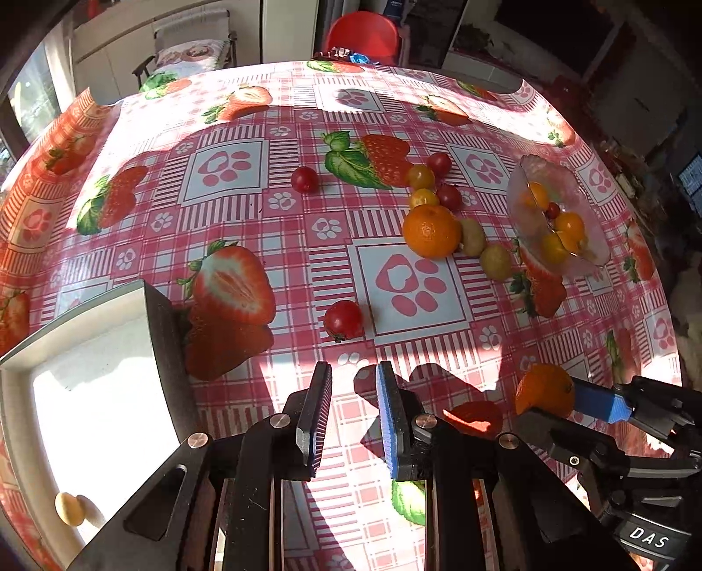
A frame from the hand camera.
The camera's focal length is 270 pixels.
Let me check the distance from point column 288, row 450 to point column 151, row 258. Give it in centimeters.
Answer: About 16.5 cm.
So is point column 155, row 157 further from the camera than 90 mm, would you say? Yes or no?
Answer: Yes.
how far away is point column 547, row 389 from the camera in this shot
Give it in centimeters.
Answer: About 10.2 cm.
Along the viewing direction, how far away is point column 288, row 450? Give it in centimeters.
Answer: About 7.2 cm.
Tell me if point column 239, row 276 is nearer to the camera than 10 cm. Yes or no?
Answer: No.
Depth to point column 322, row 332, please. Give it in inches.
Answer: About 6.0 in.
